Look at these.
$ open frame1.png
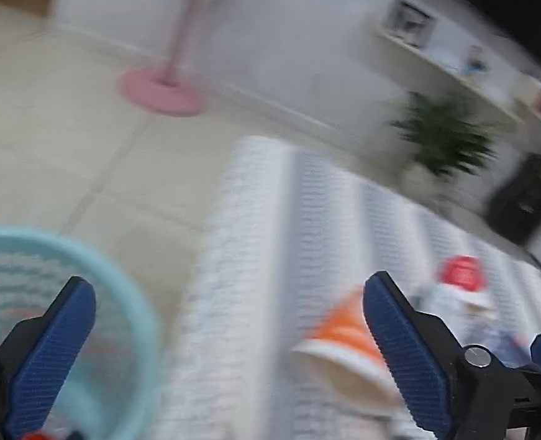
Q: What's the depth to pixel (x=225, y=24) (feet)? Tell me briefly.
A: 4.9 ft.
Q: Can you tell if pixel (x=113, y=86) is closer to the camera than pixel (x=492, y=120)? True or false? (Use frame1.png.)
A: true
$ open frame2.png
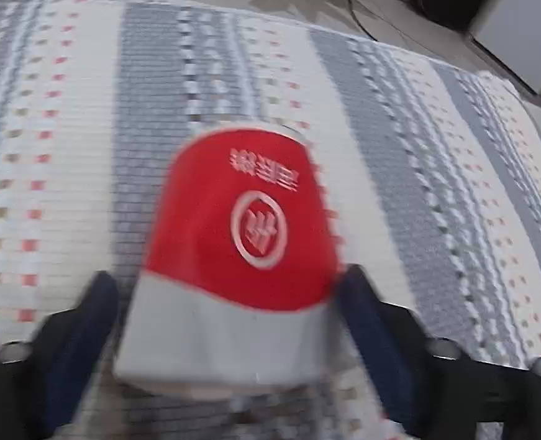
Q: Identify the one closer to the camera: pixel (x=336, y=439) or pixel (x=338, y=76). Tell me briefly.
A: Should be pixel (x=336, y=439).
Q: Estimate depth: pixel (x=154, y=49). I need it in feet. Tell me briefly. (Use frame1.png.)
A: Maybe 5.1 ft.
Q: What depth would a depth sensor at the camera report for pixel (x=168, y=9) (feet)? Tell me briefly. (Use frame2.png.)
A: Depth: 0.7 ft.
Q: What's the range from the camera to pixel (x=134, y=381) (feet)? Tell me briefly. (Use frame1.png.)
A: The depth is 1.0 ft.
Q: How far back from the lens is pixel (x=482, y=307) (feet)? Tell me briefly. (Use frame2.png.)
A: It's 0.6 ft away.
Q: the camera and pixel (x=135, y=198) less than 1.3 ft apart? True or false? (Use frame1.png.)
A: false
